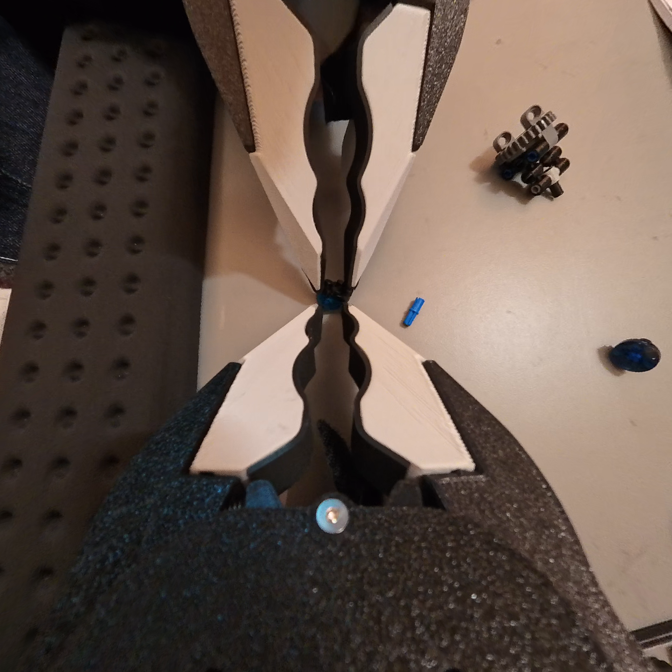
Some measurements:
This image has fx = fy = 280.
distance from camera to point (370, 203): 121 mm
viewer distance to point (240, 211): 171 mm
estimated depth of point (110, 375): 133 mm
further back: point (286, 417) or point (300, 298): point (300, 298)
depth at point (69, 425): 130 mm
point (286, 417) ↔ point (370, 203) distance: 95 mm
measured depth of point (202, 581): 44 mm
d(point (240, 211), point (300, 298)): 68 mm
